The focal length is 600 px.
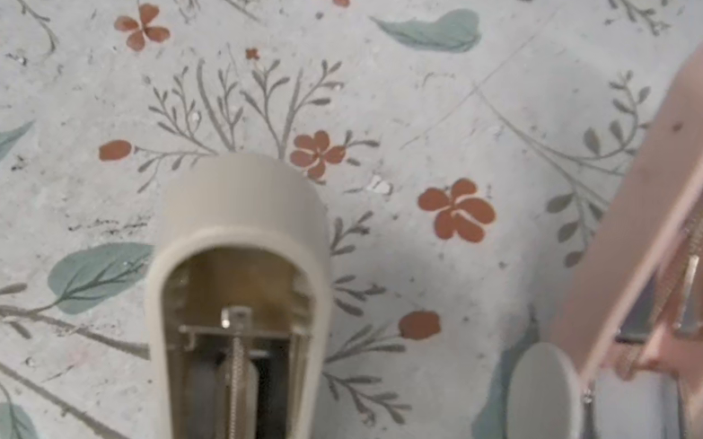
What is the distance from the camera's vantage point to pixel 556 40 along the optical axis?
182 mm

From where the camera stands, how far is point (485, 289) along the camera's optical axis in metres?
0.148

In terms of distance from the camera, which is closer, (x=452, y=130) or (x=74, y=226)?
(x=74, y=226)

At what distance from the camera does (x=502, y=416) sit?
13.6 cm

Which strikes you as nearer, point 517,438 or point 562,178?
point 517,438

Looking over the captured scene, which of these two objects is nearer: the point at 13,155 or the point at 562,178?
the point at 13,155

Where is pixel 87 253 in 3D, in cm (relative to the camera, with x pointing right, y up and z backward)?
(-6.2, -0.7, -13.3)

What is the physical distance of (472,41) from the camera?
178 mm

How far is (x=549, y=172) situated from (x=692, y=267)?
0.055m

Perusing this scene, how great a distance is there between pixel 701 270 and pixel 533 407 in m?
0.035

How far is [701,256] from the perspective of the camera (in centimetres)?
11.3

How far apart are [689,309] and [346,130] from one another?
0.081m

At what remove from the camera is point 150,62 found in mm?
159

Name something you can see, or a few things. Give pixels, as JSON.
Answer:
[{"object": "opened beige stapler", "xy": [240, 309]}]

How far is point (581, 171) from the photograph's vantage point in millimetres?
166

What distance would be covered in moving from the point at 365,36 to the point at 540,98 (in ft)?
0.154

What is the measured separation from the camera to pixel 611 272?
11.0 centimetres

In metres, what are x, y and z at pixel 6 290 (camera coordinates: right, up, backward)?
(-0.080, -0.015, -0.126)
